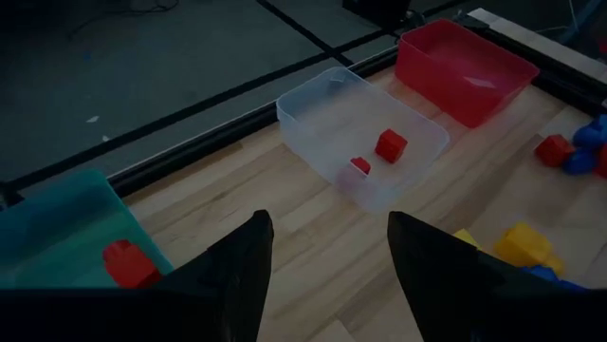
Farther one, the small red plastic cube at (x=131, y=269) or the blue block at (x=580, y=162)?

The blue block is further.

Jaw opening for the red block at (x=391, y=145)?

Somewhere near 3.4 centimeters.

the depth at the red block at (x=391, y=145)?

39.2 centimeters or so.

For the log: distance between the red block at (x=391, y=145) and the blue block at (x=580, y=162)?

They're about 26.2 centimeters apart.

